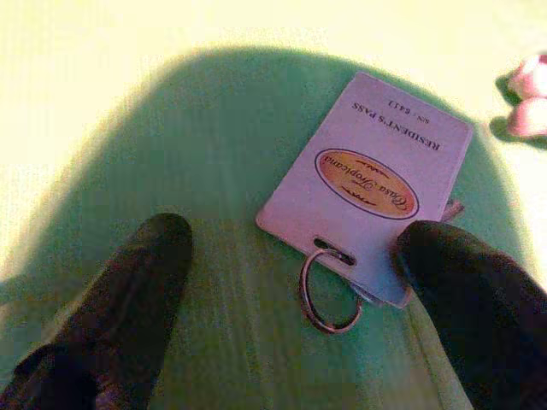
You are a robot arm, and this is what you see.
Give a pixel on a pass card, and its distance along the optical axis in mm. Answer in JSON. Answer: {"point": [367, 181], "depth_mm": 121}
